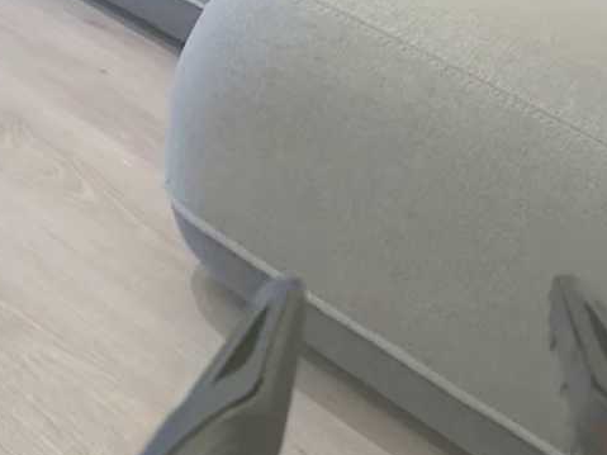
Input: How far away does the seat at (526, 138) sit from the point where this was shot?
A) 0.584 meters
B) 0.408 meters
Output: B
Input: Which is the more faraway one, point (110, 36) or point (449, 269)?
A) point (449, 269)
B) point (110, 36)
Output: B
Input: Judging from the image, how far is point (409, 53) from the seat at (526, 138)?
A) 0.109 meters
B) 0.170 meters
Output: A
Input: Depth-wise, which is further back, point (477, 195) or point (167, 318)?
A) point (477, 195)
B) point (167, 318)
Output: B
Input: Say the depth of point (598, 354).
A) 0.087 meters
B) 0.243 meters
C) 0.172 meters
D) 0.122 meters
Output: A
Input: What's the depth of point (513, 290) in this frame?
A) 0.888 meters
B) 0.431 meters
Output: B
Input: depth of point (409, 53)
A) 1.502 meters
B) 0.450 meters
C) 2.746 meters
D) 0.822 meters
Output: B
